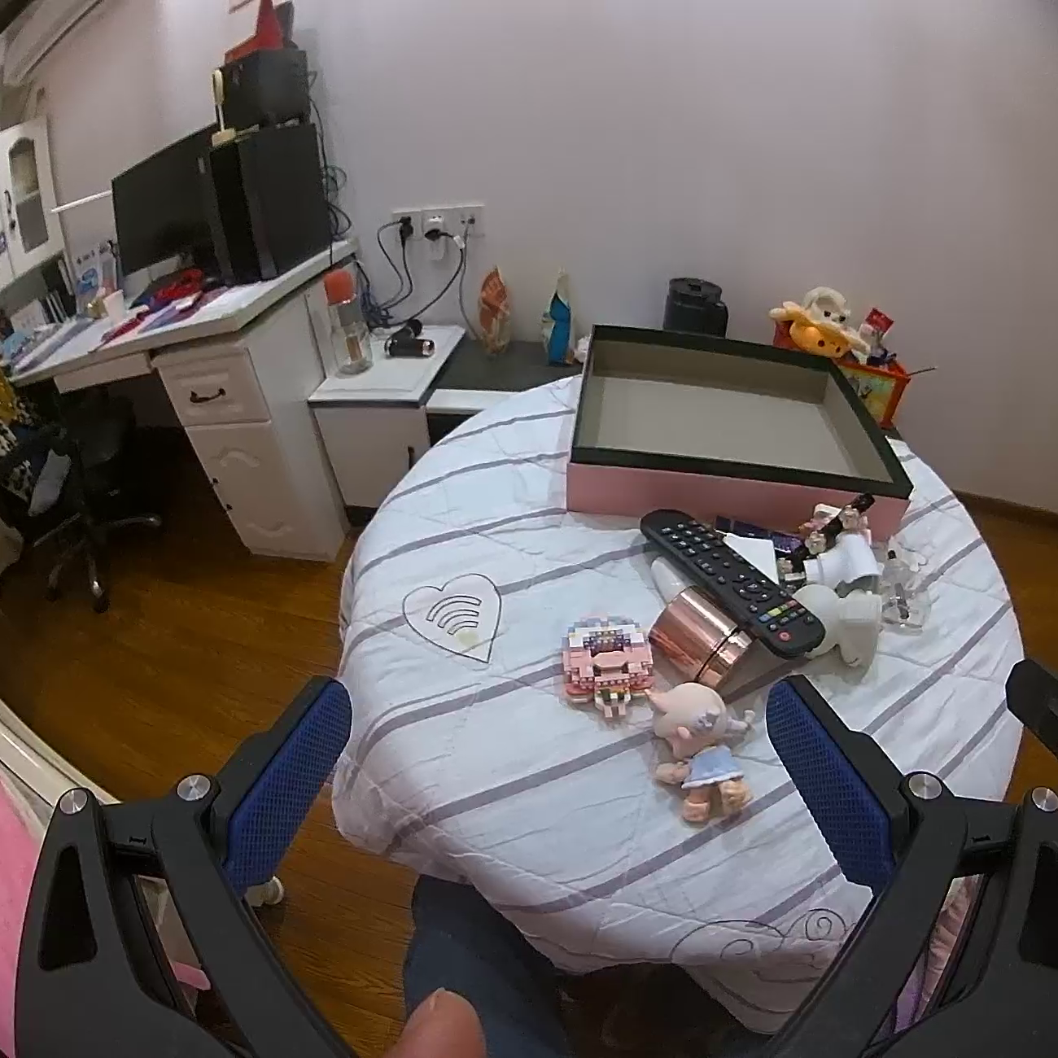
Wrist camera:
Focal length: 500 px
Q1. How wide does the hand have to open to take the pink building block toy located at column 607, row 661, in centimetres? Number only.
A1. 5.0

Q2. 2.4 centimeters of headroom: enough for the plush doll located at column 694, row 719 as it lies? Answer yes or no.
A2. no

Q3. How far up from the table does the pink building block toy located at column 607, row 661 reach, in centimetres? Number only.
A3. 2.2

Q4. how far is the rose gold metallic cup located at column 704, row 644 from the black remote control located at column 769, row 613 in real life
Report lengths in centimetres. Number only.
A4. 4.4

